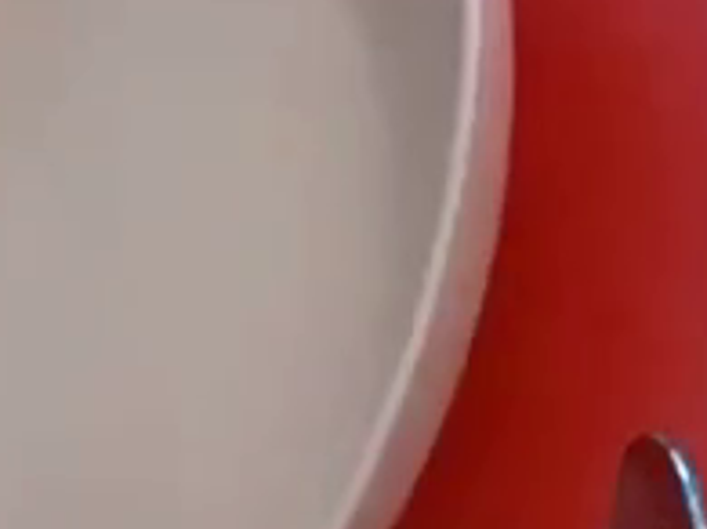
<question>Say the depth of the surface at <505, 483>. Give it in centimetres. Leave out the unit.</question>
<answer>19.5</answer>
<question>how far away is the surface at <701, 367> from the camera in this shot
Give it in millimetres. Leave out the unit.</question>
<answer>175</answer>
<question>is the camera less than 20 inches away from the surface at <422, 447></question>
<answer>Yes.</answer>
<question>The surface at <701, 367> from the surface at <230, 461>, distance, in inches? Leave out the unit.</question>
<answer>4.0</answer>
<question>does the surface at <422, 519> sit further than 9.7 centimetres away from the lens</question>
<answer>Yes.</answer>
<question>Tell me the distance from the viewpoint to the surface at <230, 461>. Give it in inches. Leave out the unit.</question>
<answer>9.4</answer>
